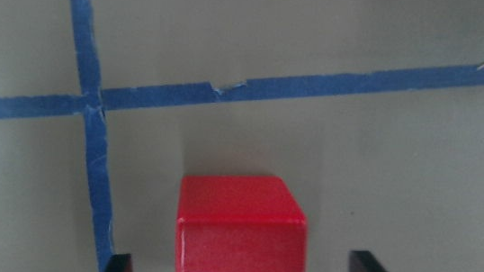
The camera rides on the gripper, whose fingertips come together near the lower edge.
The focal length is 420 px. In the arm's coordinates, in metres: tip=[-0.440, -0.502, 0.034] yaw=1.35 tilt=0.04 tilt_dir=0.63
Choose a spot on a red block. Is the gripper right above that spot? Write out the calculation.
Red block: at (242, 224)
Going straight down, the gripper lands at: (238, 267)
Error right in the picture ≈ 0.002 m
Error up in the picture ≈ 0.019 m
Picture right, in the arm's axes = (cos(yaw), sin(yaw)) = (cos(1.35), sin(1.35)) = (0.219, 0.976)
Picture up, in the arm's axes = (-sin(yaw), cos(yaw)) = (-0.976, 0.219)
Move = error right × picture right + error up × picture up = 0.002 × (0.219, 0.976) + 0.019 × (-0.976, 0.219) = (-0.018, 0.006) m
New position = tip + move = (-0.440, -0.502) + (-0.018, 0.006) = (-0.458, -0.496) m
Distance to move = √((-0.018)² + 0.006²) = 0.019 m
Lined up (within 0.02 m)? 0.019 < 0.02, so yes
